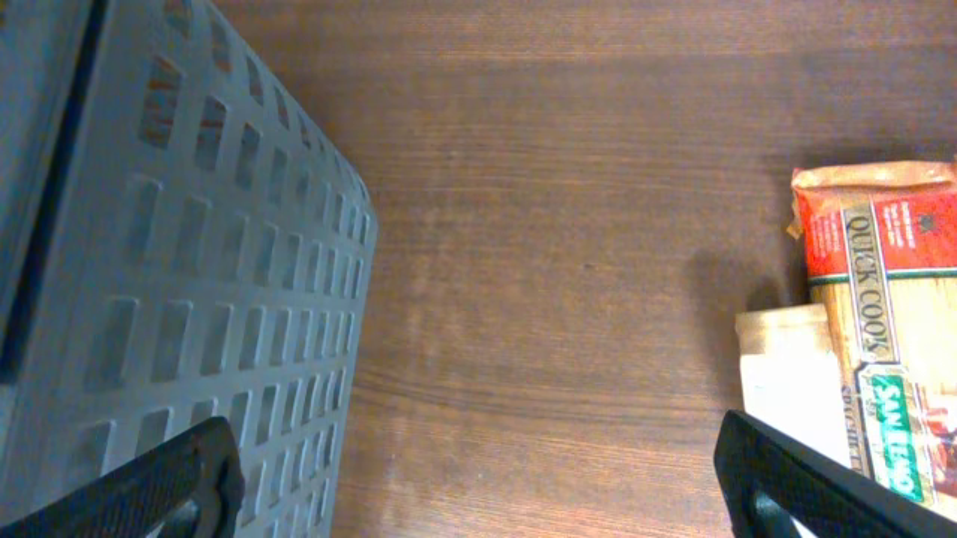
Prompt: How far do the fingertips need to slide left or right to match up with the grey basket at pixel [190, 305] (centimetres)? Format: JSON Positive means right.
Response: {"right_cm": -10.2}

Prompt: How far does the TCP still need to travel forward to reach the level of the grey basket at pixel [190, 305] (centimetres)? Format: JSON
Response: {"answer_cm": 7.7}

